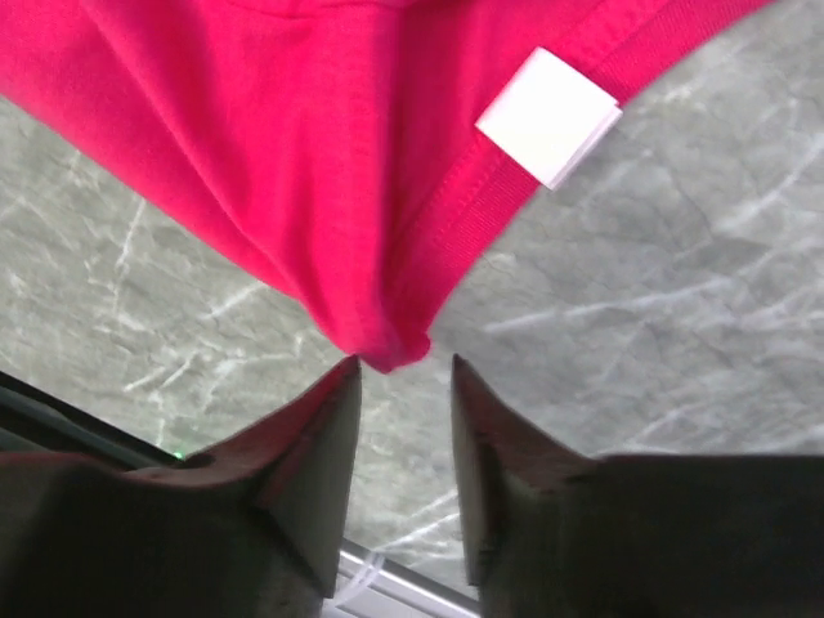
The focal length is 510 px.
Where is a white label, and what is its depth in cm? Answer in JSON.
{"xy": [550, 115], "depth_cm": 12.9}
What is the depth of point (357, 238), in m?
0.145
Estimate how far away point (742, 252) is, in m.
0.164
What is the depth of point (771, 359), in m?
0.185
